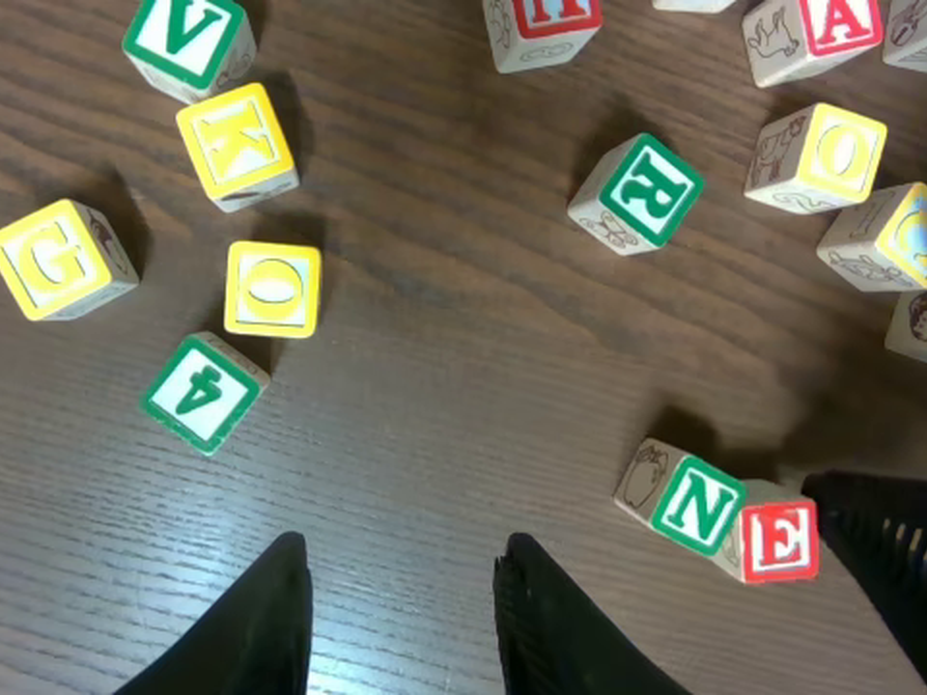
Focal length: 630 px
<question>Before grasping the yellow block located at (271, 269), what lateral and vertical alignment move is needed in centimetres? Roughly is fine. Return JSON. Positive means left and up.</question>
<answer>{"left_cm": 4, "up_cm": 1}</answer>
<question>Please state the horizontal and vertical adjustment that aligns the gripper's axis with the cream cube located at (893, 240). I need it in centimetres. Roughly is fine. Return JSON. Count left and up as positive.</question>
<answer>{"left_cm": -18, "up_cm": 1}</answer>
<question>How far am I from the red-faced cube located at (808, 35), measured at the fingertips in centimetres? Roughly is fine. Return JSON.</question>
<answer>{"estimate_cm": 24}</answer>
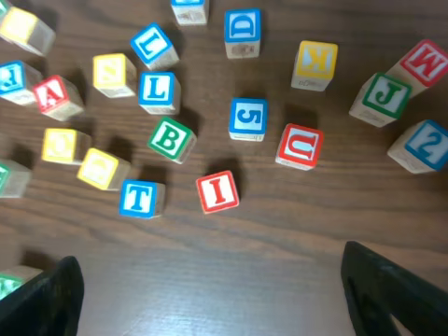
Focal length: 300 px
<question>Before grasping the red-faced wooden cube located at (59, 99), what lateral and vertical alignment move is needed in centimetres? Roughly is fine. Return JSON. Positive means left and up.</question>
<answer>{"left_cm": 13, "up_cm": 1}</answer>
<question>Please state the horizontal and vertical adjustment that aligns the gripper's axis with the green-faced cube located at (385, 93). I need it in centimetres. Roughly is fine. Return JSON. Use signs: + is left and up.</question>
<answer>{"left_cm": -14, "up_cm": 3}</answer>
